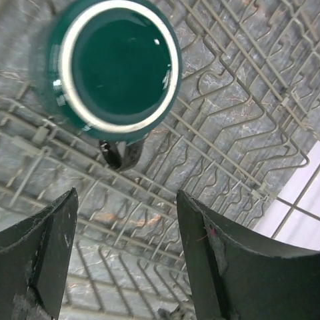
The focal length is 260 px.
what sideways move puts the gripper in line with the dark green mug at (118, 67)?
4 millimeters to the left or so.

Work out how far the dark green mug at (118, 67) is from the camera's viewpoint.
The camera is 140 millimeters from the dark green mug at (118, 67).

